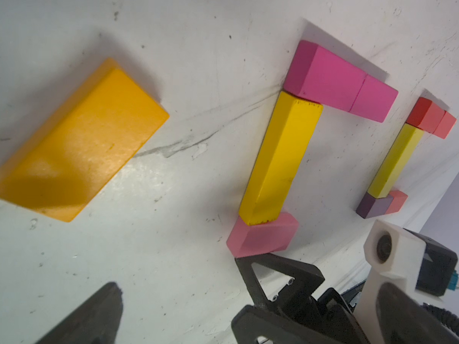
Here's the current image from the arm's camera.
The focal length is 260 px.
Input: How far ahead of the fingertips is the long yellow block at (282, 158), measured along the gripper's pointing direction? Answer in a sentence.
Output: The approach-axis offset between the TCP and the long yellow block at (282, 158) is 8.7 cm.
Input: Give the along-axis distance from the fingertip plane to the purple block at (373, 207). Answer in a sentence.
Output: Measured along the approach axis, the fingertips are short of the purple block at (373, 207) by 19.2 cm.
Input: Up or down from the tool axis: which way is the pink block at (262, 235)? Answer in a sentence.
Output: For pointing at the pink block at (262, 235), the required vertical shift in gripper coordinates is down.
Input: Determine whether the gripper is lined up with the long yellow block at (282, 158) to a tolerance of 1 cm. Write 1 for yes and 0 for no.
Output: 0
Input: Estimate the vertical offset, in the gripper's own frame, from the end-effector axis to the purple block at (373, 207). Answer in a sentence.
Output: In gripper coordinates, the vertical correction needed to align with the purple block at (373, 207) is 11.3 cm down.
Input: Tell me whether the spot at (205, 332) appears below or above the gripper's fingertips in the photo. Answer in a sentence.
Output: In the photo, the spot at (205, 332) is below the gripper's fingertips.
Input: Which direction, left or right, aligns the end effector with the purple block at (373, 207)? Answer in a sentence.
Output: To bring the tool in line with the purple block at (373, 207), nudge it right.
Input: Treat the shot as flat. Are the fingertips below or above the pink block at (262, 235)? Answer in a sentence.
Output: In the shot, the fingertips are below the pink block at (262, 235).
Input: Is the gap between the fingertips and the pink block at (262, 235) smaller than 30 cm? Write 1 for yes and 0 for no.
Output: 1
